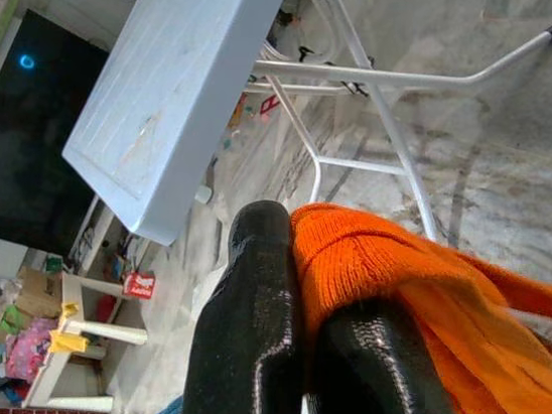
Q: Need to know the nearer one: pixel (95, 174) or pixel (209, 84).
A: I'd say pixel (209, 84).
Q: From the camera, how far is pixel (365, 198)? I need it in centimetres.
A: Maybe 111.3 cm.
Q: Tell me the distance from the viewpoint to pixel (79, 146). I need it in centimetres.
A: Approximately 83.1 cm.
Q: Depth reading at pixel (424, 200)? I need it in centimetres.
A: Approximately 85.8 cm.
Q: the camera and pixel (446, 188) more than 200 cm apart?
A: no
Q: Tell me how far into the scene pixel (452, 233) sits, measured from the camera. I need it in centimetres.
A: Approximately 89.4 cm.
